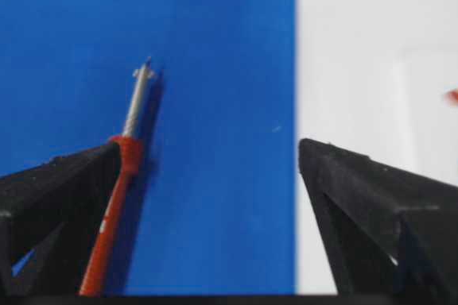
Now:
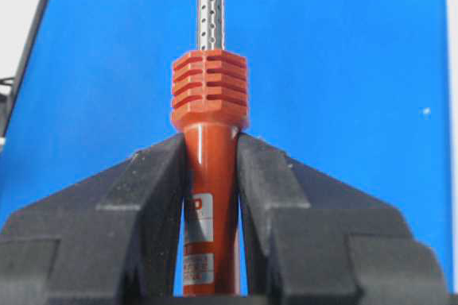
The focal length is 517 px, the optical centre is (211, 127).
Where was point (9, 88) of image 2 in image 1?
out of view
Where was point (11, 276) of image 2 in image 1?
out of view
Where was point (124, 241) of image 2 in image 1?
on the gripper
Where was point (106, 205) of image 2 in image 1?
on the gripper
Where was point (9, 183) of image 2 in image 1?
out of view
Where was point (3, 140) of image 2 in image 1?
out of view
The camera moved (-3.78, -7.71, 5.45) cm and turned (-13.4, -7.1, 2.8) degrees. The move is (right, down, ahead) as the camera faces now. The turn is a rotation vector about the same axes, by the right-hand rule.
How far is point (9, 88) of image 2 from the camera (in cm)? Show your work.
Match in image 1: out of view, so can't triangulate
Estimated depth: about 36.5 cm
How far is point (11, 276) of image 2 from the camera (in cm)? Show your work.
Match in image 1: out of view, so can't triangulate
Estimated depth: about 6.8 cm
